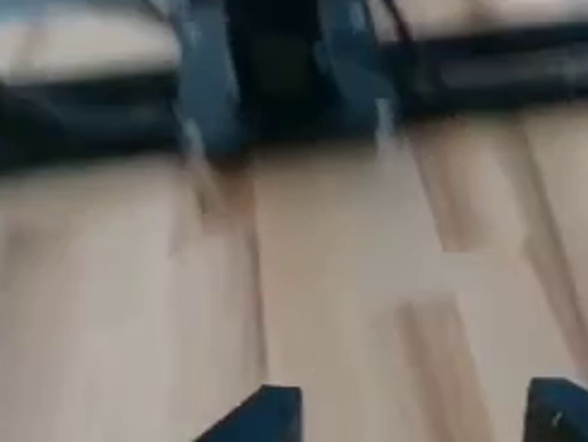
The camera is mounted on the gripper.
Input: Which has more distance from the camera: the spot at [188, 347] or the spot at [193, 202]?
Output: The spot at [193, 202].
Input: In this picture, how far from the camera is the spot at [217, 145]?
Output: About 445 mm.
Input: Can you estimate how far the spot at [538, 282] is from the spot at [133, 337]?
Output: About 200 mm.
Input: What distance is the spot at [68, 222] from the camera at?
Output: About 440 mm.
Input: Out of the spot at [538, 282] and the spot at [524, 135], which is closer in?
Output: The spot at [538, 282].
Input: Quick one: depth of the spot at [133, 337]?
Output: About 377 mm.
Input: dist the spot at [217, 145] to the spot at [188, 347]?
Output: About 127 mm.
